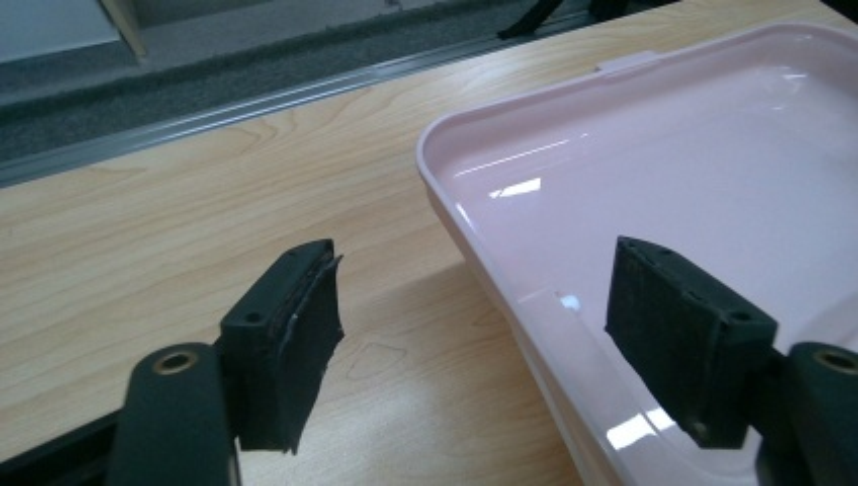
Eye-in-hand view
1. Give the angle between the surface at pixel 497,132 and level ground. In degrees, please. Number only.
75
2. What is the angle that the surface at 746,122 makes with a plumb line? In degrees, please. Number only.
87
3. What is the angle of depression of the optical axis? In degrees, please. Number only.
60
